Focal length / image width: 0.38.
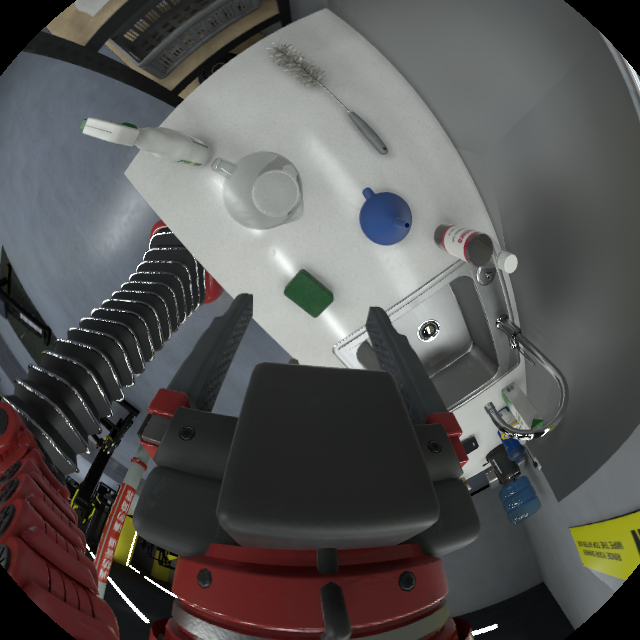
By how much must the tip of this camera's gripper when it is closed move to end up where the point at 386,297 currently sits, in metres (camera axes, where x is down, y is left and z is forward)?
(-0.046, -0.162, 0.382)

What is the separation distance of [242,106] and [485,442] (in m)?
1.588

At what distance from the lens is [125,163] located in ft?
3.306

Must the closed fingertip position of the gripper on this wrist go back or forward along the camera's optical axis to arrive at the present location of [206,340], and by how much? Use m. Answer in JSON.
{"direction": "back", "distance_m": 0.064}

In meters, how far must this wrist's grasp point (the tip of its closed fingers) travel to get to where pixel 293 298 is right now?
0.349

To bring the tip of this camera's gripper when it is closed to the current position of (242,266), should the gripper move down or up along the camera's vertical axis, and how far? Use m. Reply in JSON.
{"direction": "up", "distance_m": 0.111}

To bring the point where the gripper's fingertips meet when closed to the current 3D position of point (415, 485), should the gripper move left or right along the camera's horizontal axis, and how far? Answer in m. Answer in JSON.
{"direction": "right", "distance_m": 0.020}

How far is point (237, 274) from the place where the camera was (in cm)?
51.5

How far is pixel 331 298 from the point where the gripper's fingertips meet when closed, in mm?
349

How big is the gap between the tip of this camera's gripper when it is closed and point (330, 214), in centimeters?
35.9

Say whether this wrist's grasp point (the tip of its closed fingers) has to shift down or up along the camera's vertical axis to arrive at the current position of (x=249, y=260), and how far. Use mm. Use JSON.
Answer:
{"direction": "up", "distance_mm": 123}

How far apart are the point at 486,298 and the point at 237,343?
2.166ft

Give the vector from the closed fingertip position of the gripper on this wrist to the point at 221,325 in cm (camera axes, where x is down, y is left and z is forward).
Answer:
(1.0, 4.5, -5.0)

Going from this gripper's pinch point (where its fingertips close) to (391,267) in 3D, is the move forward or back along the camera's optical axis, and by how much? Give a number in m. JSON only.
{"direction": "forward", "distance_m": 0.348}

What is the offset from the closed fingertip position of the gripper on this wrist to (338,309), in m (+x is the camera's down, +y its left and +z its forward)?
(-0.018, -0.049, 0.394)

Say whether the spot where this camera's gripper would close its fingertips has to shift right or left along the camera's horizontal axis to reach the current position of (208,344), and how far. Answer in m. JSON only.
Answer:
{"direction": "left", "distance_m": 0.044}

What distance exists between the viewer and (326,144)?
390 millimetres

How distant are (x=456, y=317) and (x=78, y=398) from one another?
1187 mm

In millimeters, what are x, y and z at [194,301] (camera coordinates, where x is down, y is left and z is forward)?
(-94, 638, 1117)

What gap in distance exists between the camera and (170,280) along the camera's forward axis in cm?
91.1
